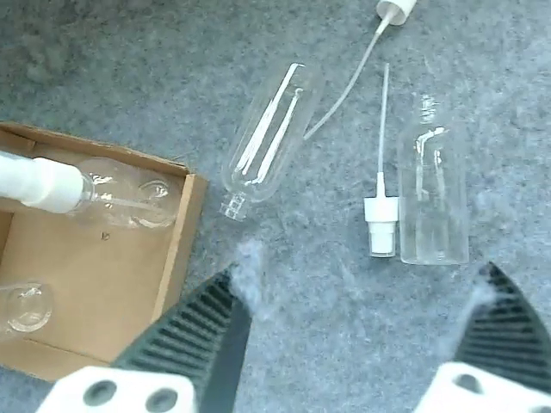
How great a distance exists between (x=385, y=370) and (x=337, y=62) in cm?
22.3

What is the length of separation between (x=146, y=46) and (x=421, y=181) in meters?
0.23

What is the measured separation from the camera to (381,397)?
0.894ft

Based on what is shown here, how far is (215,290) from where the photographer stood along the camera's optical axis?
0.371 feet

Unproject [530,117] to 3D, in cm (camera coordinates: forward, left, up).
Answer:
(27.2, -17.9, 6.2)

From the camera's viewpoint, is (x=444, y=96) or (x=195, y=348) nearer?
(x=195, y=348)

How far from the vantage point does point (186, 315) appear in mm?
101

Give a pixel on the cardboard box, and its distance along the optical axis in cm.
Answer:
[176, 249], 24.8 cm

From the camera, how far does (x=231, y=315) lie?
0.11 meters

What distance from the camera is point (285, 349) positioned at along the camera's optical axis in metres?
0.28

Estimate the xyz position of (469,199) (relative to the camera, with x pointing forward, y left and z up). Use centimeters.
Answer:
(27.3, -13.6, 0.5)

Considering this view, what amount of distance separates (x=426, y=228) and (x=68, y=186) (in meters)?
0.23

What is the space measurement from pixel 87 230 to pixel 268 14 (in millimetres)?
212

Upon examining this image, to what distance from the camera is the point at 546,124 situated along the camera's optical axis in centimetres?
27.1

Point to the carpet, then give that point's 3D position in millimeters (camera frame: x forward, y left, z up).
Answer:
[78, 77], at (304, 153, 100)

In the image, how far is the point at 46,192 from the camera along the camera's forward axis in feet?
0.56

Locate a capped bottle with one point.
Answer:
(121, 196)

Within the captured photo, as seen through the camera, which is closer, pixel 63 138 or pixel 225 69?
pixel 63 138

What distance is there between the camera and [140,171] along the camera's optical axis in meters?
0.29
